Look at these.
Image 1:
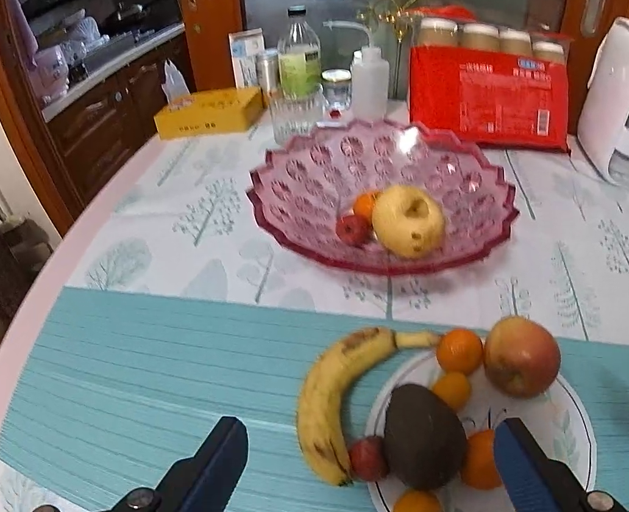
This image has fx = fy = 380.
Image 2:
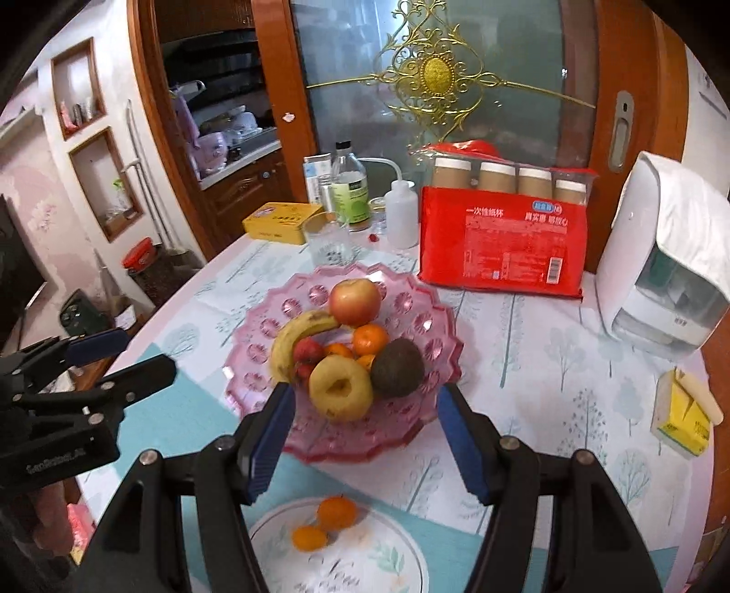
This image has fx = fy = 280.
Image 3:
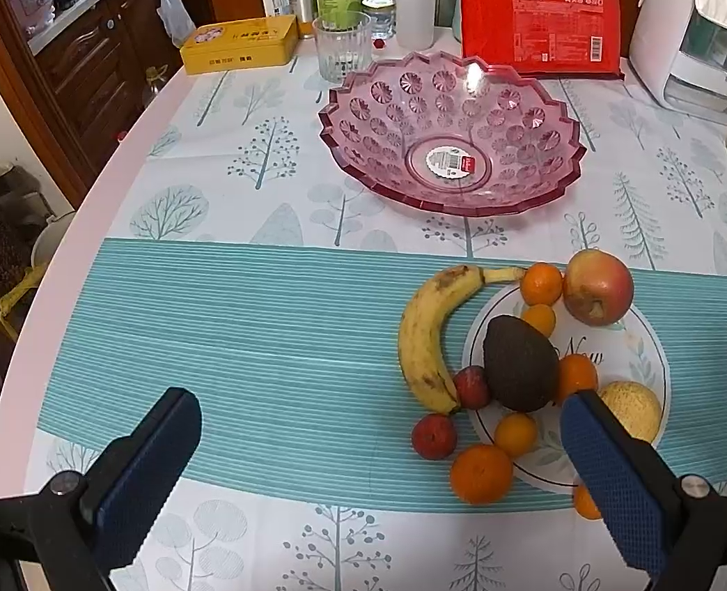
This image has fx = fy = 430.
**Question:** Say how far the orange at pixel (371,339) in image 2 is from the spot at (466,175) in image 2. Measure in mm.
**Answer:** 266 mm

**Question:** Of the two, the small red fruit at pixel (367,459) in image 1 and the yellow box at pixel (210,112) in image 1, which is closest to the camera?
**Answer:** The small red fruit

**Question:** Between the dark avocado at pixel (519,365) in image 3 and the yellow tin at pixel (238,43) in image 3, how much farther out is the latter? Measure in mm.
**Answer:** 274 mm

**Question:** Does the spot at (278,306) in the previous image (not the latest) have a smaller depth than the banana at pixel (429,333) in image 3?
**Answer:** No

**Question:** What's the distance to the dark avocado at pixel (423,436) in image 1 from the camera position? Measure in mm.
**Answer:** 209 mm

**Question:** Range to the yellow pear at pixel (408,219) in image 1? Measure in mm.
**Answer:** 335 mm

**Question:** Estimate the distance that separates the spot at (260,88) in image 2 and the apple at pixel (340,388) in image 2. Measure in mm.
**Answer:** 2387 mm

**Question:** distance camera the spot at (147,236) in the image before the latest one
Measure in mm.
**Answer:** 1180 mm

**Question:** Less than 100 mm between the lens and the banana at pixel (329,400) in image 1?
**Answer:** No

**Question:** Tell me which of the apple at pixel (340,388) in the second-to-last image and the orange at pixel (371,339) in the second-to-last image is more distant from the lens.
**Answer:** The orange

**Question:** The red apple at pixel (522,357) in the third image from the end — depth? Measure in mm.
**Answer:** 237 mm

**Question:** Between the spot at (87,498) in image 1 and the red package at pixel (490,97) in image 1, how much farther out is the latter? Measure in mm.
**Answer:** 252 mm

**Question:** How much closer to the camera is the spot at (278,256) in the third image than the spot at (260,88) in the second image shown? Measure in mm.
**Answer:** 1132 mm

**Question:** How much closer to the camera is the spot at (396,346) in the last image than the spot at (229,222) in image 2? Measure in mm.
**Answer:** 973 mm

